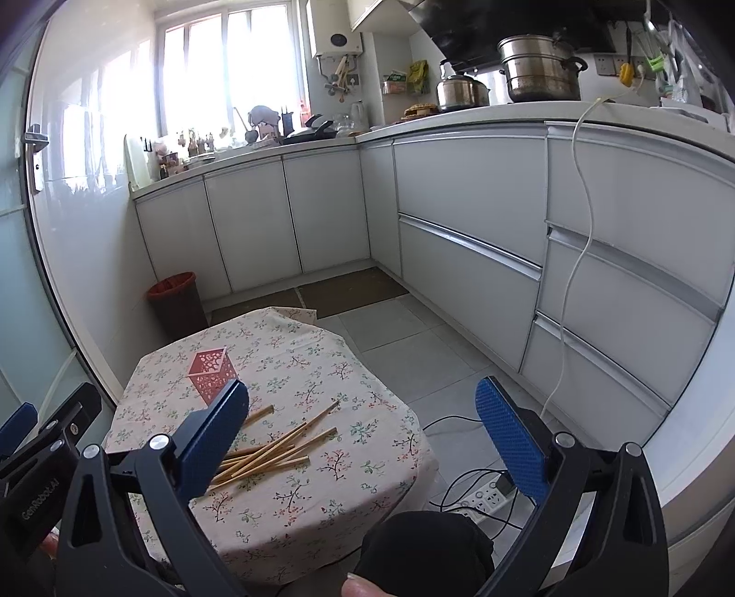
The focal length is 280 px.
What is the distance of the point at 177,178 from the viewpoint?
1046mm

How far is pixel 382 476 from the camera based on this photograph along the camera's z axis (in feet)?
1.17

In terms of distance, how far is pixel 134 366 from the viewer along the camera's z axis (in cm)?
81.0

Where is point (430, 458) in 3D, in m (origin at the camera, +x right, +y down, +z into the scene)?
(0.102, 0.232, 0.373)

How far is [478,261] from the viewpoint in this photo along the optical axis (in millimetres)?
770

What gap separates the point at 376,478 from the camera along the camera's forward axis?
1.169ft

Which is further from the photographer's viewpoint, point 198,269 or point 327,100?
point 327,100

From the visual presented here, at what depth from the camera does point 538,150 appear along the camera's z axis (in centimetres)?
44.4

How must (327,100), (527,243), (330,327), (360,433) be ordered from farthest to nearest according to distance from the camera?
(327,100) > (330,327) > (527,243) > (360,433)

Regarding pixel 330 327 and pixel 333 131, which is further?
pixel 333 131

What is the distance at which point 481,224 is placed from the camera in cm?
71.6

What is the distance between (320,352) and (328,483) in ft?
1.06

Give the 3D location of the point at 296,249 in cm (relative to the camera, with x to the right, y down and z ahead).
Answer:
(-34.9, -29.2, 146.2)

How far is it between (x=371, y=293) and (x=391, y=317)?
251 millimetres

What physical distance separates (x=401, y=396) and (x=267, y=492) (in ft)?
1.80

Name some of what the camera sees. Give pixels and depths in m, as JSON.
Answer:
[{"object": "power strip", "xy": [487, 498], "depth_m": 0.468}, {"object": "chopsticks", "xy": [276, 453], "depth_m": 0.408}]

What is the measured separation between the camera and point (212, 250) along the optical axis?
50.73 inches

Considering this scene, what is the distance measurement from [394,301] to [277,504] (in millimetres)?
1086
